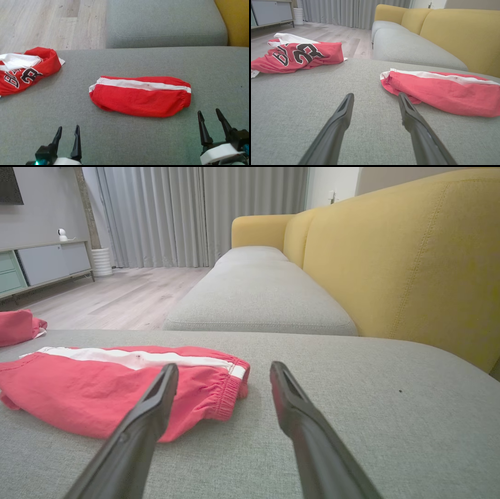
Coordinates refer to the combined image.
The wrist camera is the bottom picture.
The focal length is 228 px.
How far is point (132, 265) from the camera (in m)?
3.889
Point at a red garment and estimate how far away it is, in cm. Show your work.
Location: (109, 388)
Edges: (1, 392), (246, 395)
Size in the image = sqrt((246 - 1)^2 + (395 - 392)^2) = 245 px
Physical size ≈ 28.1 cm
Distance from the camera = focal length * physical size / size in the image = 228 * 28.1 / 245 = 26.2 cm
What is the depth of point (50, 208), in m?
2.566
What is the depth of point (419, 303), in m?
0.491
